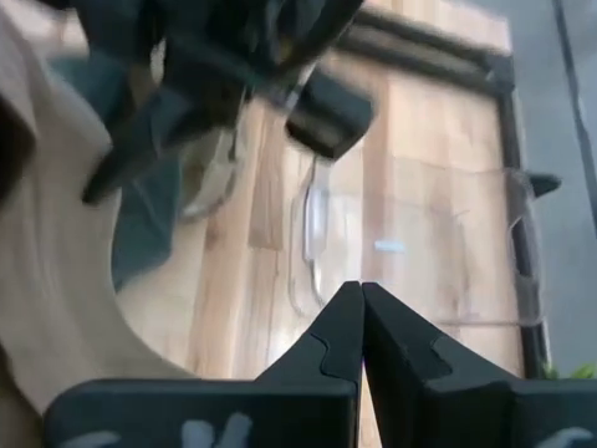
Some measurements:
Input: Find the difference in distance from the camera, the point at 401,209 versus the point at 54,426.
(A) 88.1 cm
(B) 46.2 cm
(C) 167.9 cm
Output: (B) 46.2 cm
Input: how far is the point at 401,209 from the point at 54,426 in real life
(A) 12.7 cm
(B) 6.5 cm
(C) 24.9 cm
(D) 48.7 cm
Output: (D) 48.7 cm
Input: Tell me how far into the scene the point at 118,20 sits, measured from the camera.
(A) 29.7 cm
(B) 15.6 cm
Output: (B) 15.6 cm
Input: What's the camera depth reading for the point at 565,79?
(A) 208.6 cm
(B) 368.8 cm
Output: (A) 208.6 cm
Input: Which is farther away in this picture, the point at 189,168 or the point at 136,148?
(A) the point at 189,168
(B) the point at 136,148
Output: (A) the point at 189,168
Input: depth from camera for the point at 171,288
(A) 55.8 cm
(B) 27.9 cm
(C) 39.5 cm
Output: (C) 39.5 cm
